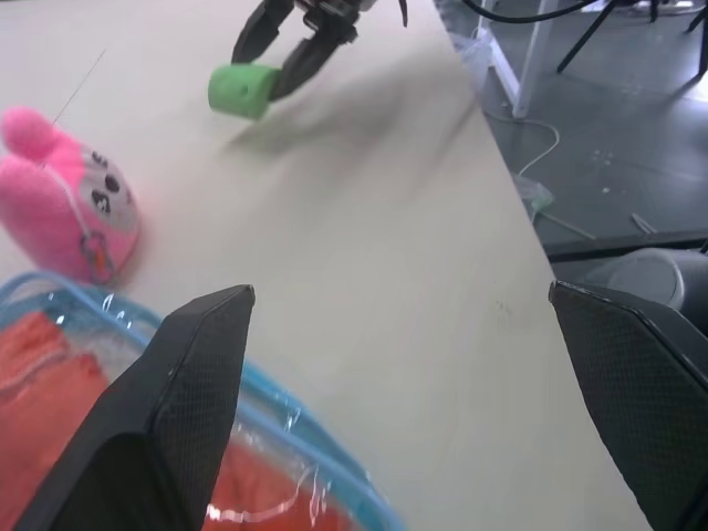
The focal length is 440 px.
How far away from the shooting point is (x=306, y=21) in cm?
33.9

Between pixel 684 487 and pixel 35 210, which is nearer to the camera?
pixel 684 487

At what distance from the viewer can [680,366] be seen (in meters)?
0.063

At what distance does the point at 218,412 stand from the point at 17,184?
22.7 centimetres

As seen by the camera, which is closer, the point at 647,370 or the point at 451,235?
the point at 647,370

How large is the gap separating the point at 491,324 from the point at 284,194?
164 mm

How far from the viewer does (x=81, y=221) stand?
24.6 cm

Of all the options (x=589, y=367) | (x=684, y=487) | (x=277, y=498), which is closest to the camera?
(x=684, y=487)

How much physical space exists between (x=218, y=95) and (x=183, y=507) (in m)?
0.344

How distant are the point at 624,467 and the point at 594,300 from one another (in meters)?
0.030

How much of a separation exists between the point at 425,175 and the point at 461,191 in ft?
0.095

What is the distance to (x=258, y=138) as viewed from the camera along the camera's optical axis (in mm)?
343

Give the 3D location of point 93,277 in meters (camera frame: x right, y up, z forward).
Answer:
(-0.155, -0.006, 0.258)

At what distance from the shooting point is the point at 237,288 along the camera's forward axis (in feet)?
0.308

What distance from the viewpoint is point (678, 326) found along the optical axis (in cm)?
6.9

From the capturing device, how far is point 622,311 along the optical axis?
77mm

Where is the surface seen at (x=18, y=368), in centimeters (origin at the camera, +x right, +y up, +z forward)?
(-14.9, -4.5, 19.1)

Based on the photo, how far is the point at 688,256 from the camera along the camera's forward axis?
38.2cm

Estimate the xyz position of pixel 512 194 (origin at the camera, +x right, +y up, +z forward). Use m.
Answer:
(0.103, 0.048, 0.282)

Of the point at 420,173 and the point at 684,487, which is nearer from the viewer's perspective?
the point at 684,487

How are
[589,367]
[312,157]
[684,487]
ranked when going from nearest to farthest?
[684,487] → [589,367] → [312,157]

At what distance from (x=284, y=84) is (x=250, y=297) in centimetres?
28.3

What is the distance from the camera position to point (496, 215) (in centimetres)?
27.2
